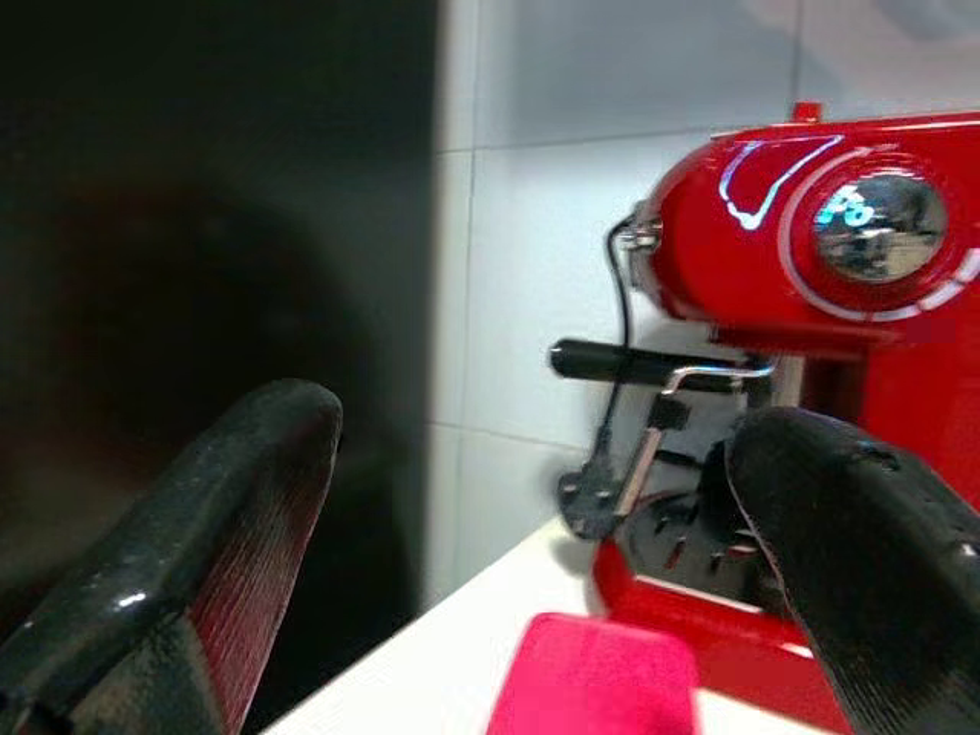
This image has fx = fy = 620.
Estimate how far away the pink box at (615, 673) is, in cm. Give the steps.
Actual size ≈ 7.0 cm
Endpoints: (507, 673), (697, 673)
Size in pixels = 697 - 507 = 190 px
Depth = focal length * actual size / size in pixels = 620 * 7.0 / 190 = 22.8 cm
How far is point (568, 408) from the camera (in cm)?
58.5
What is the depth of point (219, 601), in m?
0.062
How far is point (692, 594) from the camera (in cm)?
32.6
